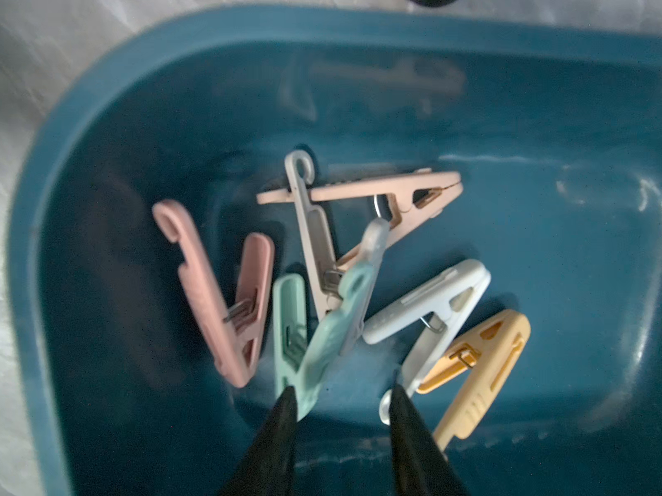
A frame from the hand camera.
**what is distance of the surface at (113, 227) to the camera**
About 68 mm

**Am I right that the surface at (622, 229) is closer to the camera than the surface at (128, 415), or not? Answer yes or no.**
No

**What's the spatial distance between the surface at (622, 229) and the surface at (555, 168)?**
About 49 mm

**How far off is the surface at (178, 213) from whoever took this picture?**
About 75 mm

